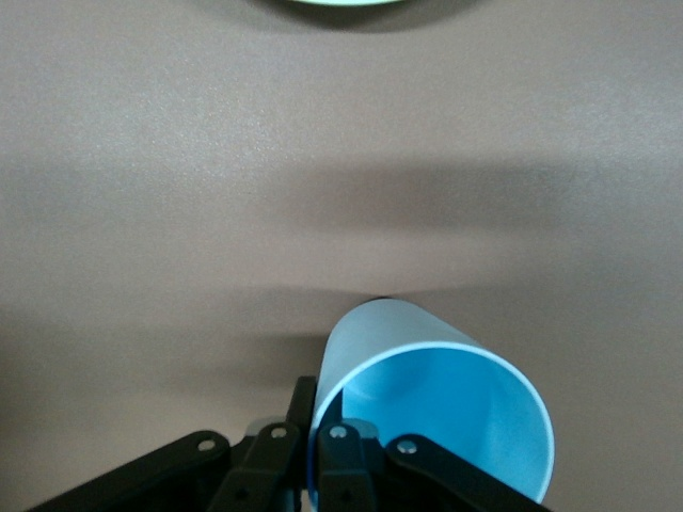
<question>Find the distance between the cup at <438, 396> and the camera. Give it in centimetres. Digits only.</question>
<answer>18.8</answer>
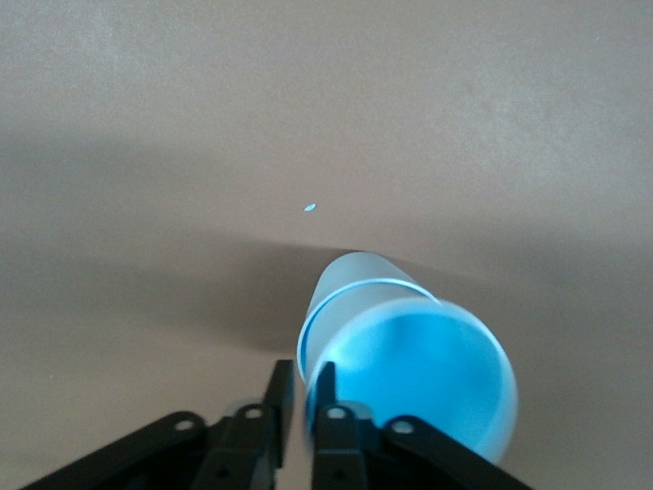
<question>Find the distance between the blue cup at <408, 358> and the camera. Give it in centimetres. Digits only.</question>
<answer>20.8</answer>
